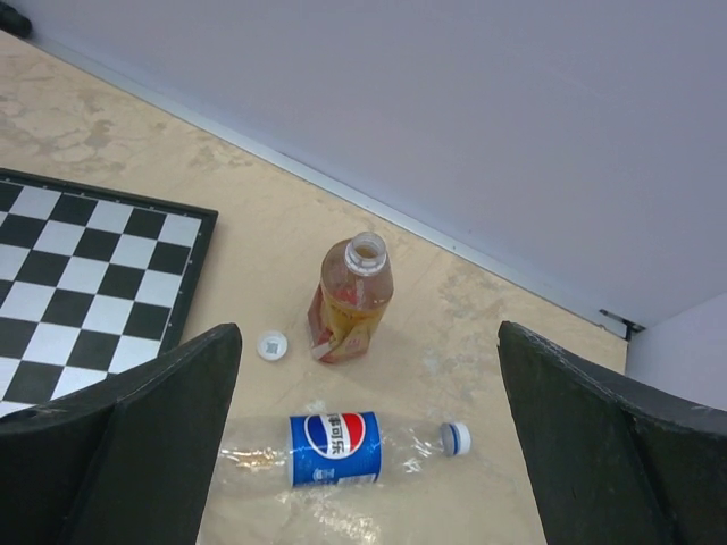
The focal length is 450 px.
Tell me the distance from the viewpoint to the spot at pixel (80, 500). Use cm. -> 6.9 cm.
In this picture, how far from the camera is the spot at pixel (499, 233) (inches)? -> The depth is 22.3 in.
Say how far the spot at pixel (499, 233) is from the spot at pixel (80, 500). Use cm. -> My estimate is 54.6 cm.
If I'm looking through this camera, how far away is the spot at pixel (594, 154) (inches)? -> It's roughly 17.0 in from the lens.
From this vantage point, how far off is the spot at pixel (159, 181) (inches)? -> The spot at pixel (159, 181) sits about 20.5 in away.
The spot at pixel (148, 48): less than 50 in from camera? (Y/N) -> Y.
